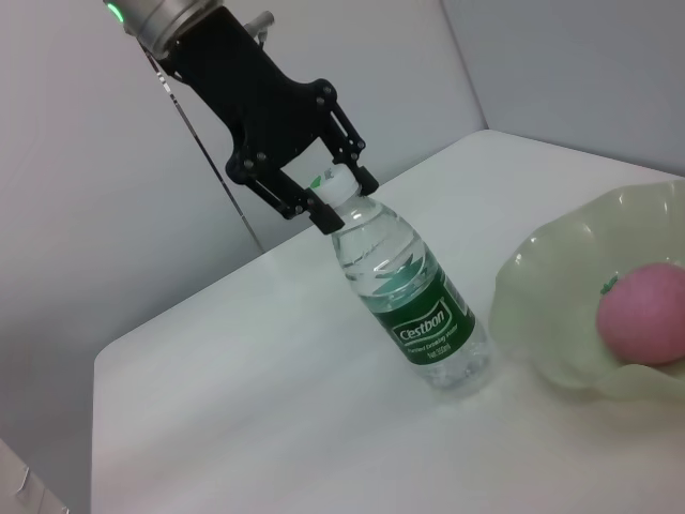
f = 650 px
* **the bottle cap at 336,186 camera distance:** 16.1 in.
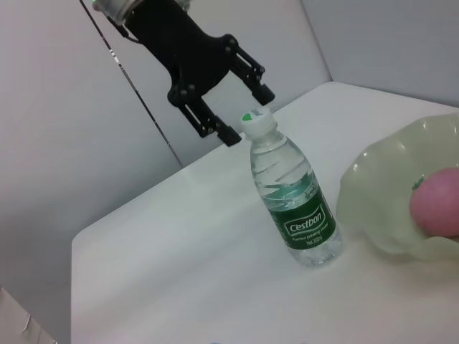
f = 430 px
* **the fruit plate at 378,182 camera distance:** 19.3 in.
